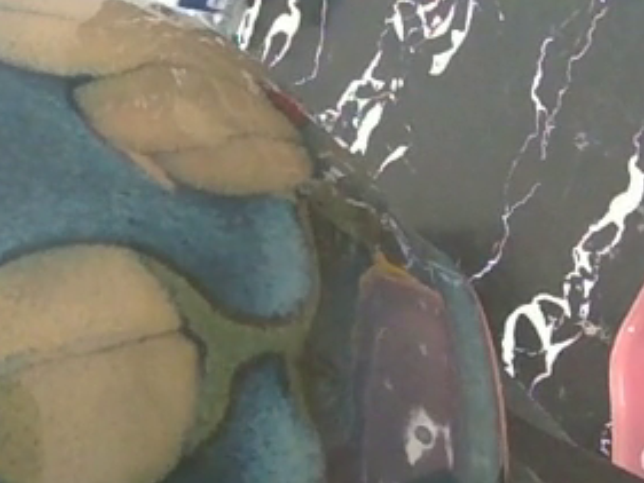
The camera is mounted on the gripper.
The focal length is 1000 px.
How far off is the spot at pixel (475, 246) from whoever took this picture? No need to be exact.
39 cm
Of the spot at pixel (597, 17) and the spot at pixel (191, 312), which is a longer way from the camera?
The spot at pixel (597, 17)
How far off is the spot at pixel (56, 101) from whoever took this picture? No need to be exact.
7 cm
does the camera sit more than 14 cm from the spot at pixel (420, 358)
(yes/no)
No
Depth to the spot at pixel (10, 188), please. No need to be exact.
7 cm
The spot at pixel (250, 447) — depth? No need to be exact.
7 cm
